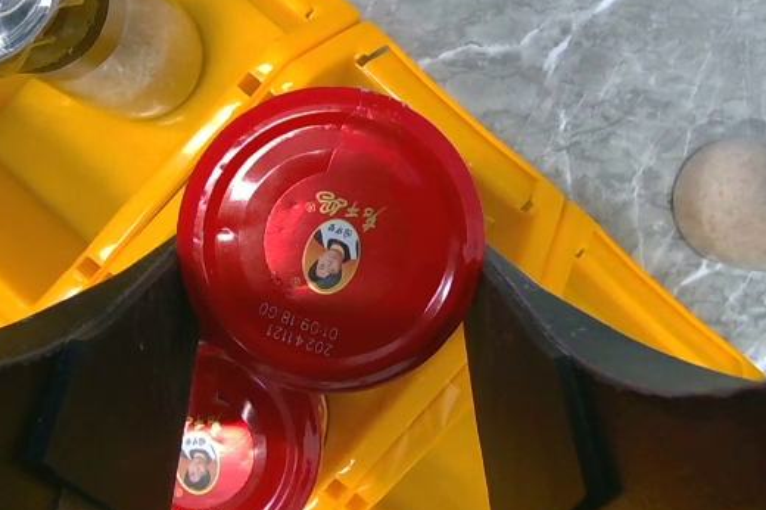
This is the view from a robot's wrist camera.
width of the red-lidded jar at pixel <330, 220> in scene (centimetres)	6.5
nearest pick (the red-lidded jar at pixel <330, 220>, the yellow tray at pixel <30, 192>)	red-lidded jar
